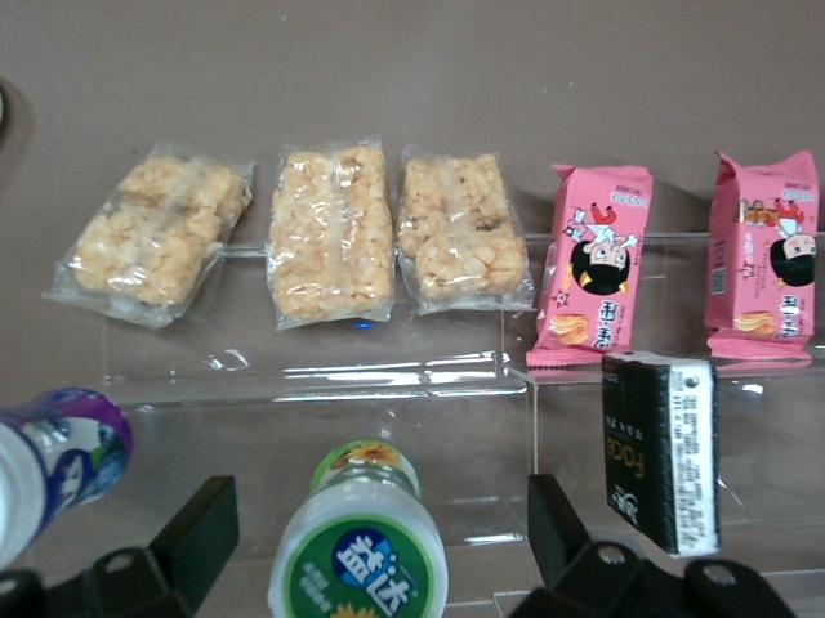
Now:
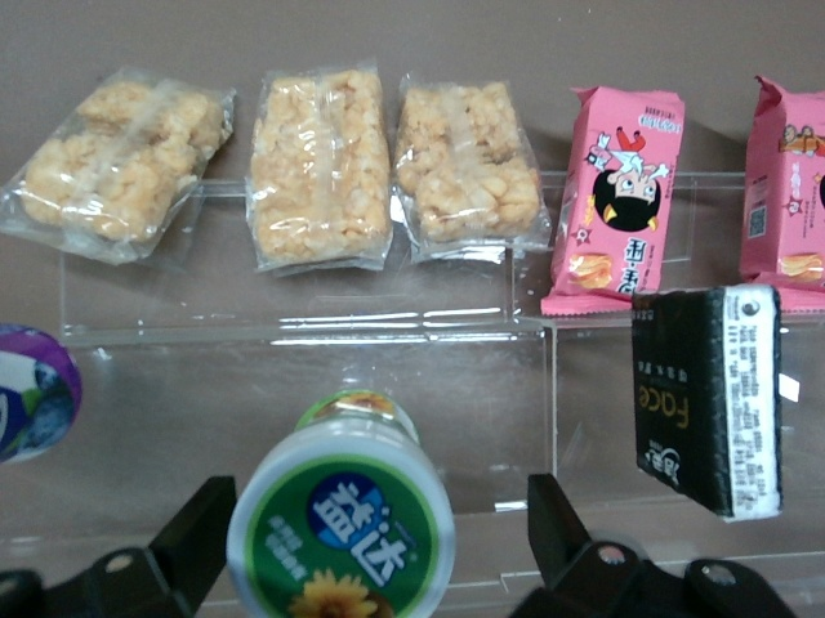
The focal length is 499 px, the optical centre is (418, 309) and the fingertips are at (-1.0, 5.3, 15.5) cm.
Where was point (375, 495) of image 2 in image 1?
[385, 545]
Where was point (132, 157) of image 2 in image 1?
[168, 232]
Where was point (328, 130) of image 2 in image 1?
[338, 202]
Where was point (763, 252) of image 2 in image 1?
[723, 309]
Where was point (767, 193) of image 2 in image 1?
[725, 257]
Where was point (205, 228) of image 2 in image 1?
[227, 284]
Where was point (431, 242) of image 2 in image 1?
[429, 303]
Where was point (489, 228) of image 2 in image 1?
[480, 290]
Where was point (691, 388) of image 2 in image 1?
[645, 445]
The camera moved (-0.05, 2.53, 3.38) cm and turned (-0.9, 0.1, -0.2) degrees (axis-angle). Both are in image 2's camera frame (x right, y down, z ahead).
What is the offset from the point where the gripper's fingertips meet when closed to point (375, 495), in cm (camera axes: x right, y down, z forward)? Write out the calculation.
In image 1: (385, 545)
Lens distortion: small
With the camera's turn undone = (385, 545) rotated by (0.9, -0.1, 0.2) degrees = (384, 535)
Disparity in y = 535 − 495 = 40 px
Pixels from centre = 535 − 309 = 226 px
Depth = (focal length × move down − pixels from centre × move ahead) / disparity = (499 × 2.53 − 226 × 3.38) / 40 = (1262.47 − 763.88) / 40 = 498.59 / 40 = 12.5 cm
Right of the camera = (x − centre x) × depth / focal length = (375 − 418) × 12.5 / 499 = -1.1 cm
Down from the camera = (y − centre y) × depth / focal length = (495 − 309) × 12.5 / 499 = 4.7 cm
From the fingertips = (right, down, depth) − fingertips = (-1.1, 4.7, 12.5) − (-1.0, 5.3, 15.5) = (-0.1, -0.6, -3.0) cm
Between the fingers? maybe
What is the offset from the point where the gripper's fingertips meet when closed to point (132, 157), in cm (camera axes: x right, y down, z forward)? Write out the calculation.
In image 1: (168, 232)
Lens distortion: small
With the camera's turn undone = (168, 232) rotated by (0.9, -0.1, 0.2) degrees = (167, 223)
Disparity in y = 223 − 157 = 66 px
Pixels from centre = 223 − 309 = -86 px
Depth = (focal length × move down − pixels from centre × move ahead) / disparity = (499 × 2.53 − (-86) × 3.38) / 66 = (1262.47 − (-290.68)) / 66 = 1553.15 / 66 = 23.5 cm
Right of the camera ≈ -13.7 cm
Down from the camera ≈ -7.3 cm
From the fingertips = (right, down, depth) − fingertips = (-13.7, -7.3, 23.5) − (-1.0, 5.3, 15.5) = (-12.7, -12.6, 8.0) cm
Between the fingers? no
